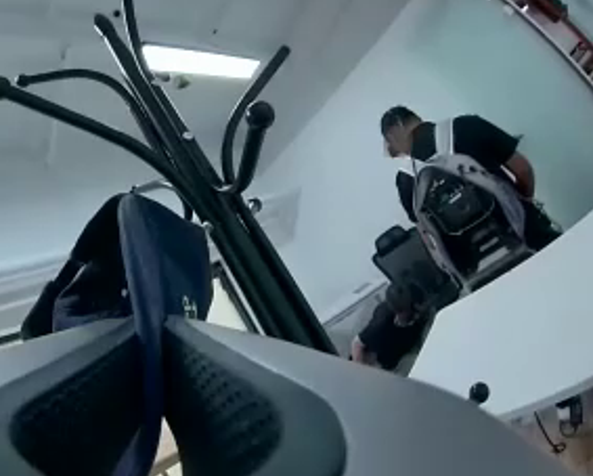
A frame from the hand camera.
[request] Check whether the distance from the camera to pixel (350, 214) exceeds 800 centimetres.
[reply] no
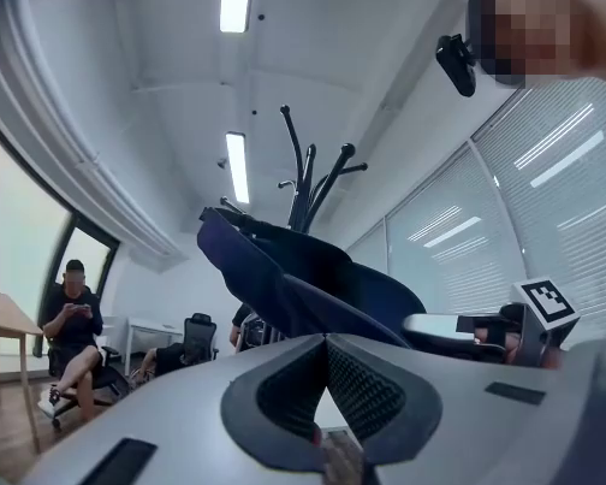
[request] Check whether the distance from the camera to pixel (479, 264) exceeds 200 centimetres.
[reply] no
